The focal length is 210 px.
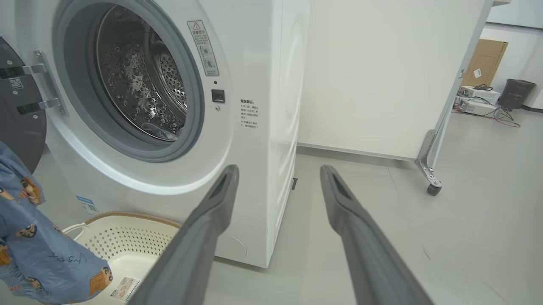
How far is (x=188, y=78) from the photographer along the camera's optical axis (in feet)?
1.09

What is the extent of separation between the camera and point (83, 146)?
0.48m

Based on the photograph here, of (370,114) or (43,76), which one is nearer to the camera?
(43,76)

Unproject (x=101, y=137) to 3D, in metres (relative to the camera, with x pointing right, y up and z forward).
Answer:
(-0.386, 0.074, 0.457)

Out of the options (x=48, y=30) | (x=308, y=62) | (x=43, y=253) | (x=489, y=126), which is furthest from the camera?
(x=489, y=126)

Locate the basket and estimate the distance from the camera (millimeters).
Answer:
[127, 241], 562 millimeters

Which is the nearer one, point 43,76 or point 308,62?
point 43,76

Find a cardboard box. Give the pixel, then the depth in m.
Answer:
(484,61), 2.390 m

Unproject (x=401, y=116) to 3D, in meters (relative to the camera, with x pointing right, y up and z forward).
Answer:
(0.565, 0.232, 0.884)

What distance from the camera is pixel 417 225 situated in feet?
2.35

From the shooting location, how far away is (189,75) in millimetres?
333

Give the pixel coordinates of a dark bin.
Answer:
[515, 93]

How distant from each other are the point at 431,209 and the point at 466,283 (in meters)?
0.31

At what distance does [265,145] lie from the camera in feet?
1.14

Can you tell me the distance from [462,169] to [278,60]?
126.7 centimetres

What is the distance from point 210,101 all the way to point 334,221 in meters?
0.32

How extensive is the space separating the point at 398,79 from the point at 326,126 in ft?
1.12

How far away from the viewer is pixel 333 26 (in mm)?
770

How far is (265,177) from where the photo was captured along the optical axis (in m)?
0.38

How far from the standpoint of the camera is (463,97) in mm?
2267
